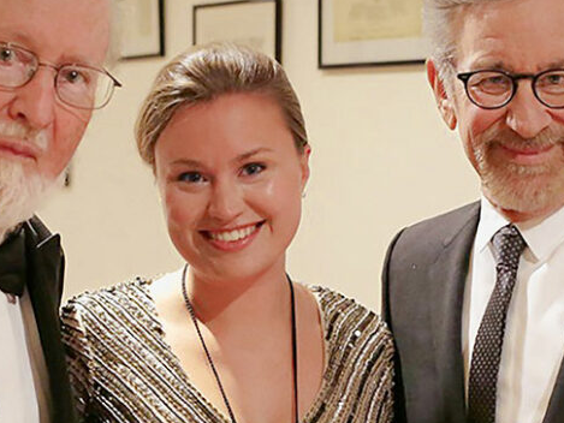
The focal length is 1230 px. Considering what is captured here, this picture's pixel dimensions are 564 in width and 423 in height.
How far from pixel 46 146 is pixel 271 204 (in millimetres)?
411

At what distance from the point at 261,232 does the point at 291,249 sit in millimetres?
1964

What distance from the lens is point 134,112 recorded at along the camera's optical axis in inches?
176

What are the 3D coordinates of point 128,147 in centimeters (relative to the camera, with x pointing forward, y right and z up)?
(450, -56, 23)

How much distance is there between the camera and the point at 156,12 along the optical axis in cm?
432

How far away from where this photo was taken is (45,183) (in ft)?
5.40

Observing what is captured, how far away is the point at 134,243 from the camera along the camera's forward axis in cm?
448

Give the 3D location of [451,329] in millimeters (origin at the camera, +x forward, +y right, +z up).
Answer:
(1943, 268, -188)

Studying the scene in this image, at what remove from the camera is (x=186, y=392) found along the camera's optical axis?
1920mm

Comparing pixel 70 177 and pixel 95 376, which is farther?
pixel 70 177

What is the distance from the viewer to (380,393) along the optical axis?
2.02 m

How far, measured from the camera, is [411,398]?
1973 millimetres

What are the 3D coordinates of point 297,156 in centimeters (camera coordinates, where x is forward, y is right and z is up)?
(199, 3, 9)

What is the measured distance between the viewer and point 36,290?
1721mm

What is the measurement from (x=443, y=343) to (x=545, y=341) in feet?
0.55

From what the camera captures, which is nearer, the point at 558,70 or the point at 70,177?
the point at 558,70

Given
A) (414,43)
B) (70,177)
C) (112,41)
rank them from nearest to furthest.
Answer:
(112,41), (414,43), (70,177)

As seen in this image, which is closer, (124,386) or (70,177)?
(124,386)

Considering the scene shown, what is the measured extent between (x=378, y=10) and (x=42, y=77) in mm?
2057

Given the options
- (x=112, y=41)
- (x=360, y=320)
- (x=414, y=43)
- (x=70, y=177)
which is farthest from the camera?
(x=70, y=177)

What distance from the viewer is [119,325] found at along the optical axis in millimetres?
1984

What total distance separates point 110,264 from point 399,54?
1606 mm

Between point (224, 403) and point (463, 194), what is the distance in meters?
1.54
